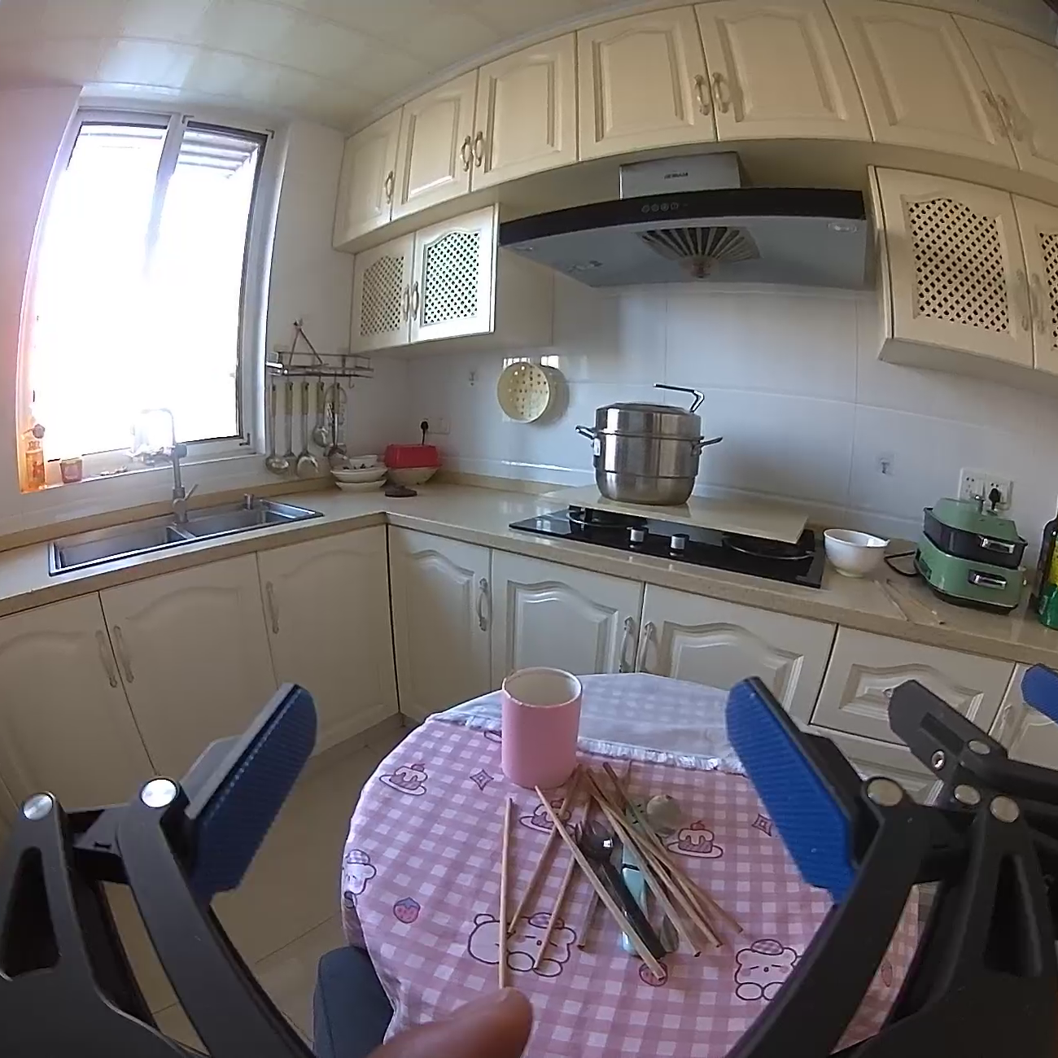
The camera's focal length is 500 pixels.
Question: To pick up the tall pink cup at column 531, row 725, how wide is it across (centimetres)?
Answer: ~7.6 cm

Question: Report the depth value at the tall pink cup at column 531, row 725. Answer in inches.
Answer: ~18.4 in

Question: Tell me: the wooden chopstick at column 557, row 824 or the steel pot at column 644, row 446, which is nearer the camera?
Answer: The wooden chopstick

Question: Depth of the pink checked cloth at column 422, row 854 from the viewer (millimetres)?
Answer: ~386 mm

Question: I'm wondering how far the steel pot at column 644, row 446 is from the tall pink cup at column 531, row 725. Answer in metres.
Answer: ~0.870 m

